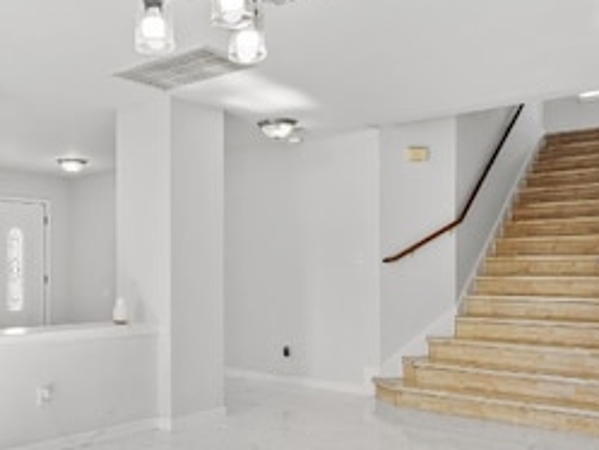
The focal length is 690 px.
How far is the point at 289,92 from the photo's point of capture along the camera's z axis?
523 centimetres

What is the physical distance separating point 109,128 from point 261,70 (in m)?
2.22

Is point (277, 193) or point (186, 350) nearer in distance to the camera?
point (186, 350)

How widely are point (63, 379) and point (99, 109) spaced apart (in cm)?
228

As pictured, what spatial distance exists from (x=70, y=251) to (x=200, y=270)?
464 cm

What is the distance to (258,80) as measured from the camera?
4.84 m

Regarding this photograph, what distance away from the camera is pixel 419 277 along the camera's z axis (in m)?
6.83

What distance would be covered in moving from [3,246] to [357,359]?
4.83 metres

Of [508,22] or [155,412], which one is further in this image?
[155,412]

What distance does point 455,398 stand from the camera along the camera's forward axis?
231 inches

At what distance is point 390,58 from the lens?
4525 mm

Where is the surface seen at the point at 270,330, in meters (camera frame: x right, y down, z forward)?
(-0.35, 1.15, 7.44)

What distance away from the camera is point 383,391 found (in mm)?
6336

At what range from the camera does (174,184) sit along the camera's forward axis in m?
5.11

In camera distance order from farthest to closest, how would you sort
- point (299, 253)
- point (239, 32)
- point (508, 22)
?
point (299, 253), point (508, 22), point (239, 32)

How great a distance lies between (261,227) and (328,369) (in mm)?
1683

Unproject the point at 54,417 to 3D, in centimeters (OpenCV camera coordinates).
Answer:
(-163, 127, 431)

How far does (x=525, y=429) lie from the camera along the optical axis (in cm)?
539

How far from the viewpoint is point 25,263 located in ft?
28.8

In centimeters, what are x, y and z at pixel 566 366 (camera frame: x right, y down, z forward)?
(205, 114, 582)

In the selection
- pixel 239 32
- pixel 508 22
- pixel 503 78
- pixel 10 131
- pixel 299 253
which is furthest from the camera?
pixel 299 253

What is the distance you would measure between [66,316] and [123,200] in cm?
460

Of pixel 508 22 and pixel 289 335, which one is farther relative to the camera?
pixel 289 335
